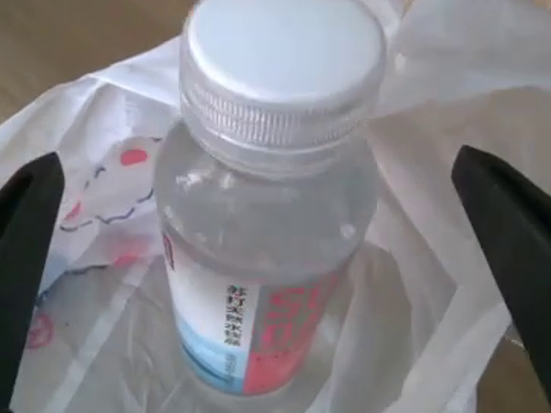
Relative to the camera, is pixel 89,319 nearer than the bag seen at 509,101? Nope.
